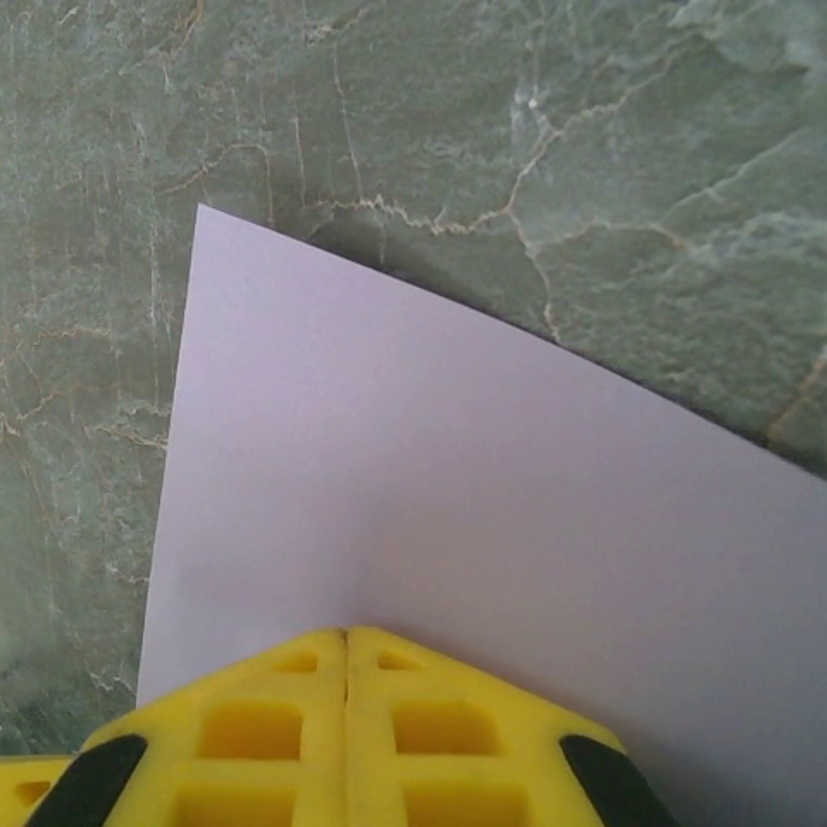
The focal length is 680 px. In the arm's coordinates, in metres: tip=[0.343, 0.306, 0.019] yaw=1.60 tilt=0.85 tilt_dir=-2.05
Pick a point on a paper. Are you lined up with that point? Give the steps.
Paper: pixel (391, 460)
Where the gripper would land if lowered straight down: (367, 655)
Offset right in the image ≈ 0.005 m
Offset up in the image ≈ 0.028 m
Image right, in the arm's axes = (cos(yaw), sin(yaw)) = (cos(1.60), sin(1.60)) = (-0.029, 1.000)
Image up, in the arm's axes = (-sin(yaw), cos(yaw)) = (-1.000, -0.029)
Move = offset right · image right + offset up · image up = 0.005 · (-0.029, 1.000) + 0.028 · (-1.000, -0.029) = (-0.028, 0.004) m
Goal = tip + move = (0.343, 0.306) + (-0.028, 0.004) = (0.315, 0.310) m
Distance to move = √((-0.028)² + 0.004²) = 0.028 m
Lined up (within 0.02 m)? 0.028 ≥ 0.02, so no
